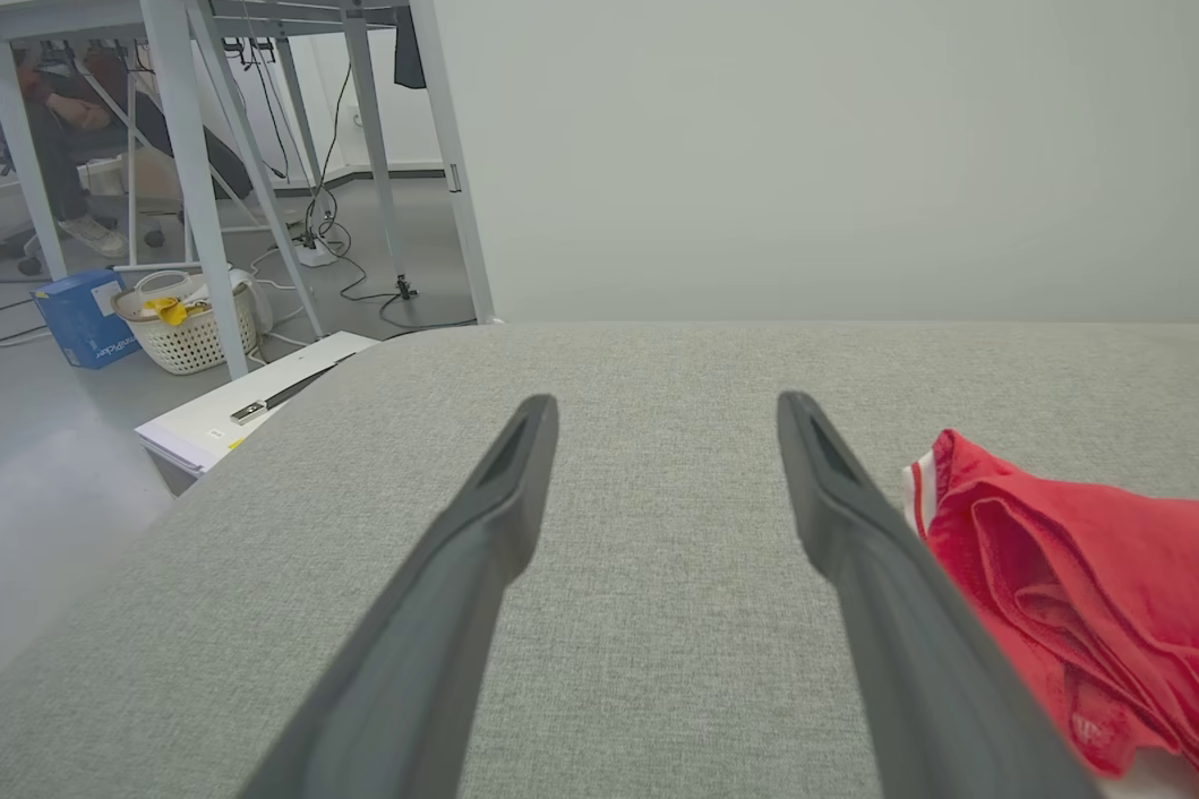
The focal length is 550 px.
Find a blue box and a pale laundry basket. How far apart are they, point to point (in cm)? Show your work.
Blue box: at (95, 338), depth ≈ 124.3 cm
Pale laundry basket: at (186, 350), depth ≈ 118.1 cm
Offset in the image plane ≈ 28.6 cm
Depth offset = 124.3 − 118.1 = 6.2 cm
Straight-line distance = √(offset in the image plane² + depth offset²) = √(28.6² + 6.2²) = 29.3 cm
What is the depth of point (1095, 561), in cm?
17.2
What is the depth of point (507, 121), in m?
0.528
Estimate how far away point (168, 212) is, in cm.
215.8
